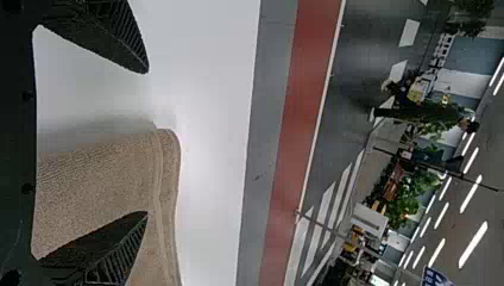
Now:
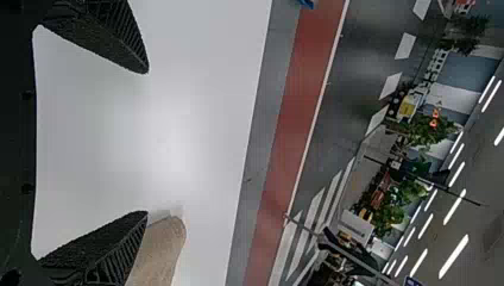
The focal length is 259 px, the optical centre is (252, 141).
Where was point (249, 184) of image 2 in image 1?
[258, 181]
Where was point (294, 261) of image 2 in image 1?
[308, 258]
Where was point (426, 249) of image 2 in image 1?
[443, 239]
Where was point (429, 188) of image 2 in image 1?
[443, 177]
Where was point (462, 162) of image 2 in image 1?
[476, 148]
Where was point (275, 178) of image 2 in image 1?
[283, 174]
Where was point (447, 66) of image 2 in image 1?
[454, 50]
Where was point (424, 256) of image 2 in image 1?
[442, 246]
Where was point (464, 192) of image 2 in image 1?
[479, 178]
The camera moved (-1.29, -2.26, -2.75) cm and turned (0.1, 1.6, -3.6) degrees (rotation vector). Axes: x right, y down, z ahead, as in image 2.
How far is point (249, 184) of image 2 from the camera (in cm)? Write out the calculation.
Match in image 1: (258, 181)
Lens distortion: small
Corrected for the turn = (258, 181) rotated by (-0.1, -1.6, 3.6) degrees = (248, 182)
Disparity in y = 182 − 184 = -2 px, too small to triangulate
Depth ≈ 234.6 cm
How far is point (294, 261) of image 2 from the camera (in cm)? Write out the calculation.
Match in image 1: (308, 258)
Lens distortion: small
Corrected for the turn = (308, 258) rotated by (-0.1, -1.6, 3.6) degrees = (293, 261)
Disparity in x = 293 − 294 = -1 px, too small to triangulate
Depth ≈ 544.1 cm
